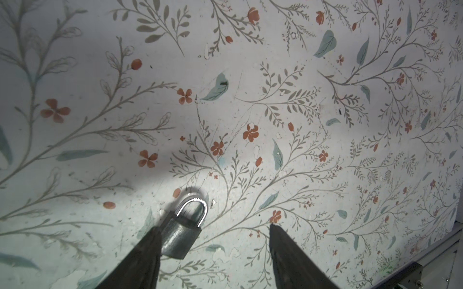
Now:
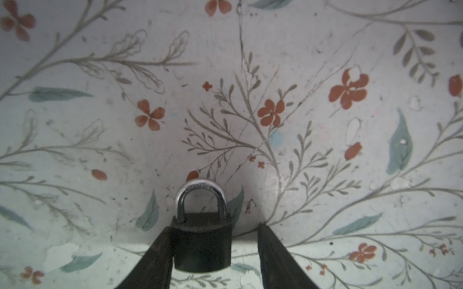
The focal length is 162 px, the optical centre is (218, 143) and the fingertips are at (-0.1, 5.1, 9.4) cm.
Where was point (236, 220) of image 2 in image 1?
[206, 215]
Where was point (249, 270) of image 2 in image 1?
[217, 248]
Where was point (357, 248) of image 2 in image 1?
[272, 214]
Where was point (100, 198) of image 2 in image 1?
[109, 223]
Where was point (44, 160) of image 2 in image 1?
[62, 203]
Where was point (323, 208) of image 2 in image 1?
[251, 195]
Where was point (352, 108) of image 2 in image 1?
[254, 141]
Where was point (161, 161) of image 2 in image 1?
[156, 186]
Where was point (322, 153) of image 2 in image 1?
[245, 165]
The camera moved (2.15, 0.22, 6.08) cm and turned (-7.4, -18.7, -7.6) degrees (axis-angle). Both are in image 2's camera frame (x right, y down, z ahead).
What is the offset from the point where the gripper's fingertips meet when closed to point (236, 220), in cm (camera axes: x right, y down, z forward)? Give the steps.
In image 1: (206, 215)
Lens distortion: small, but non-square pixels can throw off triangulation
Estimated depth ≈ 9.4 cm
Right of the camera ≈ 1.1 cm
Down from the camera ≈ 4.2 cm
From the fingertips = (right, down, depth) - fingertips = (1.1, 4.2, 9.4) - (-0.1, 5.1, 9.4) = (1.2, -0.9, 0.0) cm
Between the fingers? yes
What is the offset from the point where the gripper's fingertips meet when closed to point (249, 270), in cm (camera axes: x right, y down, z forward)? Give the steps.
In image 1: (217, 248)
Lens distortion: small
Corrected for the turn = (217, 248) rotated by (7.4, 18.7, 7.6) degrees = (257, 226)
Shift in y = 226 - 270 = -44 px
Pixels from centre = 226 - 143 = 83 px
Depth = (focal length × move down - pixels from centre × move ahead) / shift = (162 × 0.22 - 83 × 6.08) / (-44) = (35.64 - 504.64) / (-44) = -469 / (-44) = 10.7 cm
Right of the camera ≈ 2.1 cm
Down from the camera ≈ 7.9 cm
From the fingertips = (right, down, depth) - fingertips = (2.1, 7.9, 10.7) - (-0.1, 5.1, 9.4) = (2.2, 2.8, 1.3) cm
Between the fingers? no
